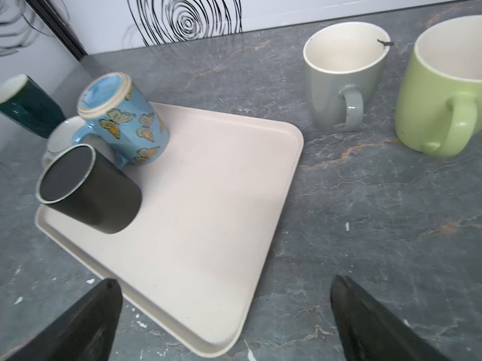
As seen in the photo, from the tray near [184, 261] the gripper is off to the right.
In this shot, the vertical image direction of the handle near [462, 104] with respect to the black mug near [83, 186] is up.
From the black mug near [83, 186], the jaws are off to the right as seen in the photo.
